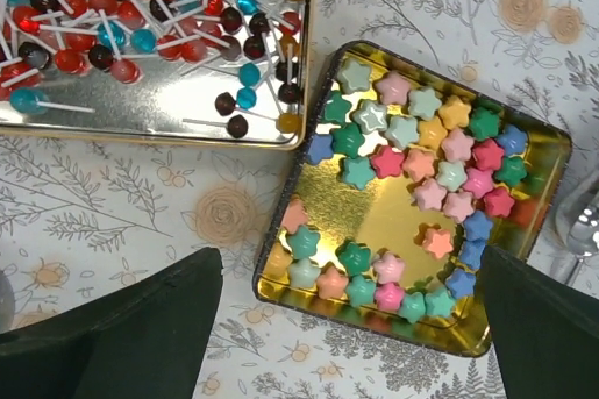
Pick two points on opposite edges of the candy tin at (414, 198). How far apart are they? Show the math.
Real span ≈ 17.5 cm
Opposite edges: (364, 327), (459, 85)
Span in the image = √((459 − 364)² + (327 − 85)²) = 260 px
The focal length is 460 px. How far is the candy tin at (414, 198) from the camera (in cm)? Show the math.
Distance from the camera = focal length × real span ÷ span in the image = 460 × 17.5 ÷ 260 = 31.0 cm
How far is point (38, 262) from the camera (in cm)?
29.3
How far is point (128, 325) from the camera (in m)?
0.09
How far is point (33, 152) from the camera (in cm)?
28.0
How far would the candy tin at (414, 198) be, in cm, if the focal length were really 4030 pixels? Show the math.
Distance from the camera = focal length × real span ÷ span in the image = 4030 × 17.5 ÷ 260 = 271.2 cm
